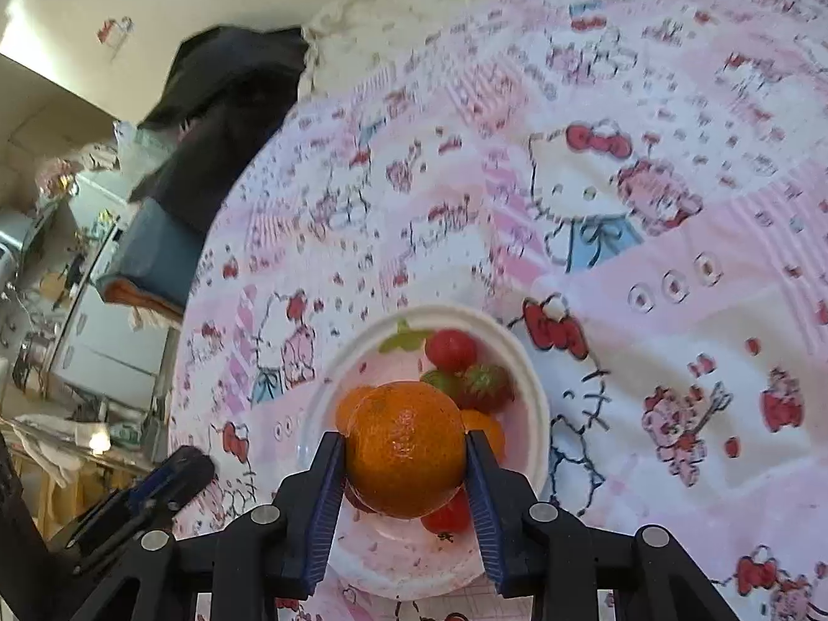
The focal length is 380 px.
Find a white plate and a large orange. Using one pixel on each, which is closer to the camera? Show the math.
White plate: pixel (538, 404), depth: about 19.2 cm
Large orange: pixel (405, 448), depth: about 10.5 cm
Comparison: 10.5 < 19.2
Closer: large orange
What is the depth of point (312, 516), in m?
0.078
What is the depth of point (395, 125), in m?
0.417
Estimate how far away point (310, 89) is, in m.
0.719
